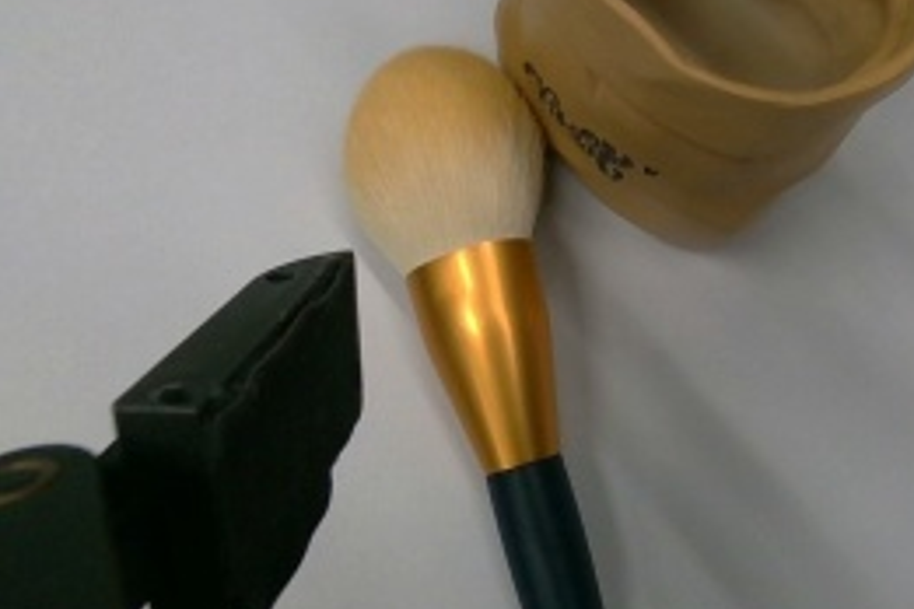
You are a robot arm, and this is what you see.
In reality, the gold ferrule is 2 cm wide.
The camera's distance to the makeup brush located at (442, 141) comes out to 16 cm.
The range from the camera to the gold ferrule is 16 cm.
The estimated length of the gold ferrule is 4 cm.
